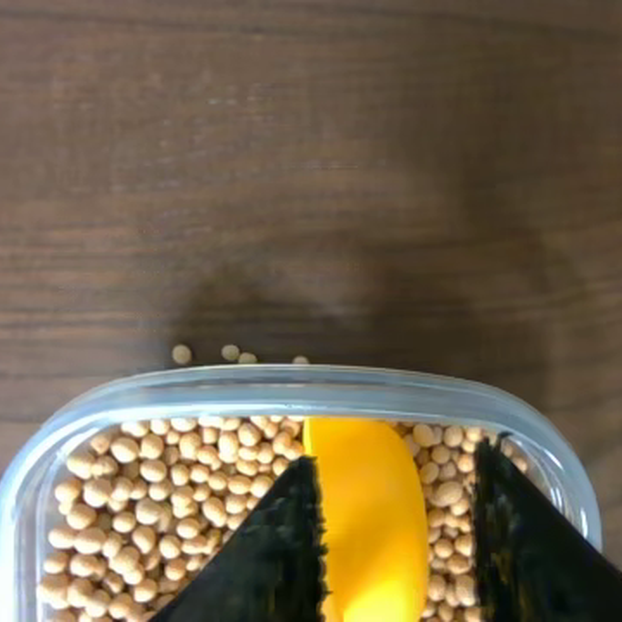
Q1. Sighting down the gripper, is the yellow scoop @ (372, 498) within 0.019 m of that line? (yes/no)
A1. no

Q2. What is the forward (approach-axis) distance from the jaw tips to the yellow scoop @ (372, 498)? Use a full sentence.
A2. In the gripper's forward direction, the gap from the tips to the yellow scoop @ (372, 498) measures 41 mm.

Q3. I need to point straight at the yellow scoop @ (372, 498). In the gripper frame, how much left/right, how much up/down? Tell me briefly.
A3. Shift 2 mm to the left and 36 mm down.

